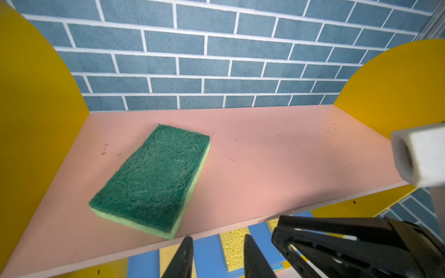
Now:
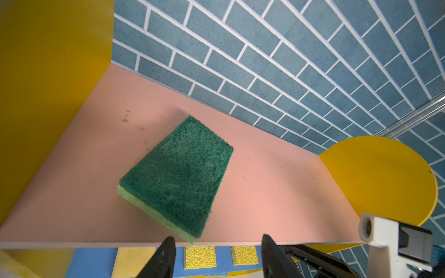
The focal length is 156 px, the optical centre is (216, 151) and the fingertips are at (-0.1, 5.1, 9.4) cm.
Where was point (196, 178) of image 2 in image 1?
[166, 178]
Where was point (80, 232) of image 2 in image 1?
[68, 256]
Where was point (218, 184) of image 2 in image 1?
[192, 175]
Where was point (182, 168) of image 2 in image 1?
[151, 174]
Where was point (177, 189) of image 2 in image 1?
[145, 194]
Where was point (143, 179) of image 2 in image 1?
[109, 196]
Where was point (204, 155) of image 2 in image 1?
[175, 154]
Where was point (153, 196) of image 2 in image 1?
[119, 207]
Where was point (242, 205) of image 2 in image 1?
[231, 187]
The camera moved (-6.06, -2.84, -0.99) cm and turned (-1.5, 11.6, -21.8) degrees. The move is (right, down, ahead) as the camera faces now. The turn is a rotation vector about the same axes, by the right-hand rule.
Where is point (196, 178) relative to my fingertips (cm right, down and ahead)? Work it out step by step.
Same point in image 1: (166, 178)
Lens distortion: small
Corrected for the turn = (166, 178) rotated by (1.5, -11.6, 21.8) degrees = (123, 148)
Parallax in x = 123 - 196 = -73 px
Pixels from centre = 123 - 216 = -93 px
Depth = (focal length × move right - pixels from centre × move ahead) / parallax = (156 × (-6.06) - (-93) × (-0.99)) / (-73) = (-945.36 - 92.07) / (-73) = -1037.43 / (-73) = 14.2 cm
Right of the camera ≈ -1.8 cm
Down from the camera ≈ 2.3 cm
From the fingertips = (right, down, depth) - fingertips = (-1.8, 2.3, 14.2) - (-0.1, 5.1, 9.4) = (-1.7, -2.8, 4.8) cm
Between the fingers? no
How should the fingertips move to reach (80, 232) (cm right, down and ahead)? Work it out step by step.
Same point in image 1: (68, 256)
Lens distortion: small
Corrected for the turn = (68, 256) rotated by (1.5, -11.6, 21.8) degrees = (-45, 194)
Parallax in x = -45 - 80 = -125 px
Pixels from centre = -45 - 216 = -261 px
Depth = (focal length × move right - pixels from centre × move ahead) / parallax = (156 × (-6.06) - (-261) × (-0.99)) / (-125) = (-945.36 - 258.39) / (-125) = -1203.75 / (-125) = 9.6 cm
Right of the camera ≈ -8.4 cm
Down from the camera ≈ 4.6 cm
From the fingertips = (right, down, depth) - fingertips = (-8.4, 4.6, 9.6) - (-0.1, 5.1, 9.4) = (-8.3, -0.5, 0.2) cm
Between the fingers? no
